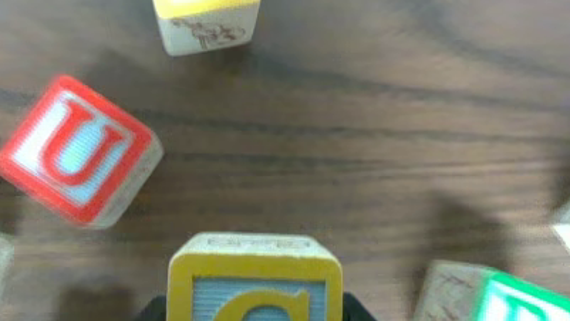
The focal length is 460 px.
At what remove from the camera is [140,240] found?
14.4cm

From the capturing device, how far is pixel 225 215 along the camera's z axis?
0.150m

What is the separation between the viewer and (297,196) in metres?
0.154

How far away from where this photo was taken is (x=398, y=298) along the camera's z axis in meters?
0.155

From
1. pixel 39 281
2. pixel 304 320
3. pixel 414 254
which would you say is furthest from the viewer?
pixel 414 254

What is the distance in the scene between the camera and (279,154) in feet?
0.510

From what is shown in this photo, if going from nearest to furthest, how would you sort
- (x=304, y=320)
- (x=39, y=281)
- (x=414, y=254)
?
(x=304, y=320)
(x=39, y=281)
(x=414, y=254)

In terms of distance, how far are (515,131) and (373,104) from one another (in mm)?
53

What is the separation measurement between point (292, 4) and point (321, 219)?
7.6 centimetres

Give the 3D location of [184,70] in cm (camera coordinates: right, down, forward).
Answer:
(-3.4, -3.1, 15.4)

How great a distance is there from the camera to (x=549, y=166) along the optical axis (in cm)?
17.2

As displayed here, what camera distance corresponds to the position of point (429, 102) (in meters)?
0.167

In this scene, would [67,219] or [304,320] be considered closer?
[304,320]

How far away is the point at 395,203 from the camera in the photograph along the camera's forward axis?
0.160m

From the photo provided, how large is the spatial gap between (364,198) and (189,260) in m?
0.091

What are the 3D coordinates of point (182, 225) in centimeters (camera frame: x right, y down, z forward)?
(-3.3, 2.1, 14.7)

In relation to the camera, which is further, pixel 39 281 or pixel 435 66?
pixel 435 66

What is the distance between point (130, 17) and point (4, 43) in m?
0.042

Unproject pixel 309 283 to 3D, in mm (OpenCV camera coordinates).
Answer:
(4, 21, 80)

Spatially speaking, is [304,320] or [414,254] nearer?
[304,320]

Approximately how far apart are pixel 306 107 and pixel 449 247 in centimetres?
6.8

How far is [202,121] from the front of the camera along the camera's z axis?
15.3 cm

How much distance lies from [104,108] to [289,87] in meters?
0.065
